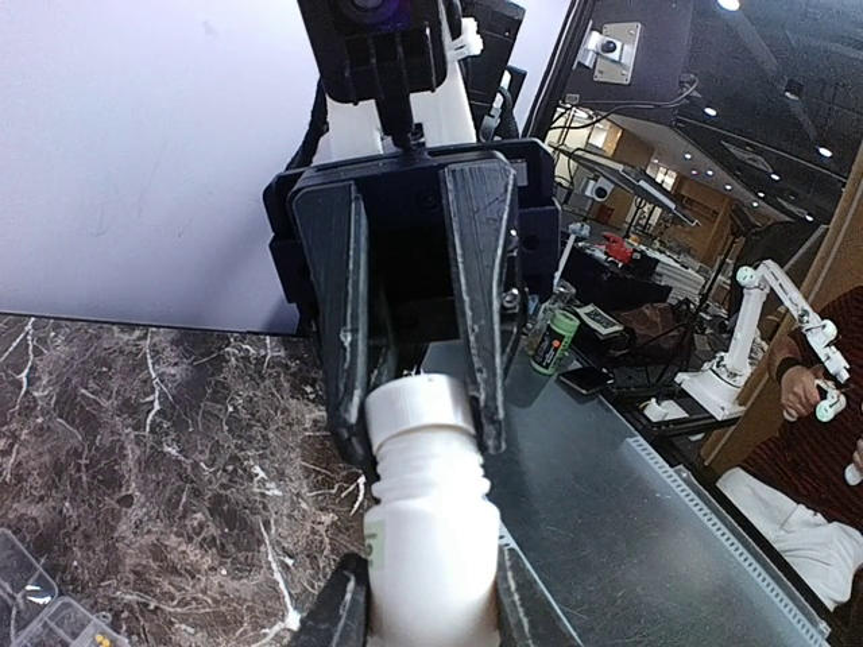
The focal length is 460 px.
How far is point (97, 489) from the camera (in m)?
0.32
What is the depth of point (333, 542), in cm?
37.7
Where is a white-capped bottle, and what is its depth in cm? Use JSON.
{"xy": [433, 526], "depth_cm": 7.9}
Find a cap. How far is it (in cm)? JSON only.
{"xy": [418, 401], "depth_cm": 9.2}
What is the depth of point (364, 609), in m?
0.08
